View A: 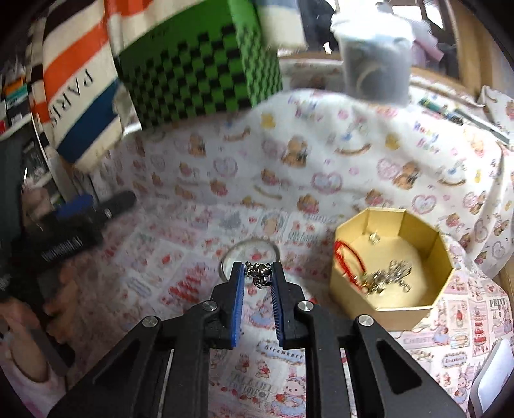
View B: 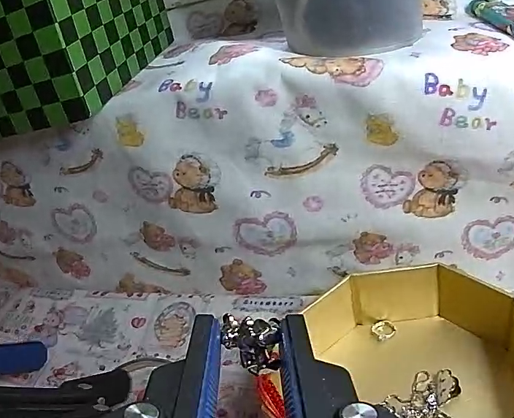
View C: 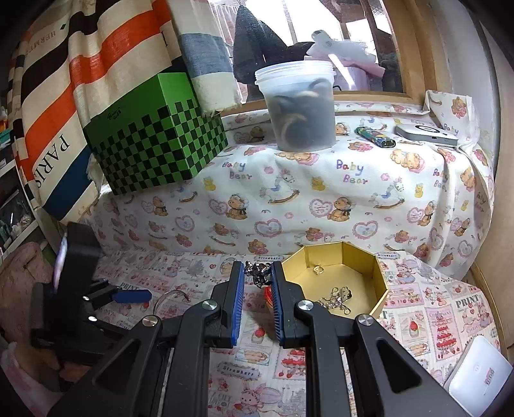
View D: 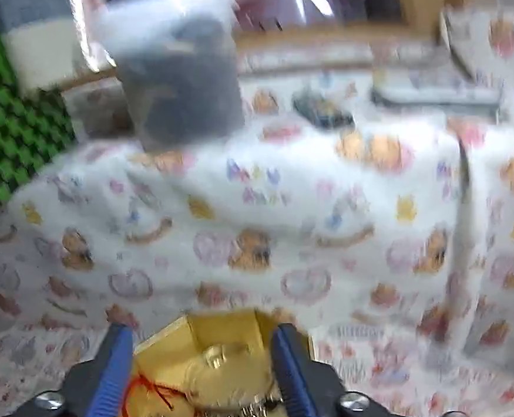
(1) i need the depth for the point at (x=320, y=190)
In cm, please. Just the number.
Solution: 21.1
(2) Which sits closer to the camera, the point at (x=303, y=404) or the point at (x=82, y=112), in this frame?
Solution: point at (x=303, y=404)
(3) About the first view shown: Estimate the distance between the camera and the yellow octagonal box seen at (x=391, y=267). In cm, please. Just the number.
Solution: 16.5
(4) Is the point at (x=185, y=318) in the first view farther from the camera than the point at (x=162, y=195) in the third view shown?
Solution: no
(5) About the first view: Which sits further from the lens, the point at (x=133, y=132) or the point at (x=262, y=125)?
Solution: point at (x=133, y=132)
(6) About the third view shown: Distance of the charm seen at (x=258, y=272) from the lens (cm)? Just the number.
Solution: 12.7
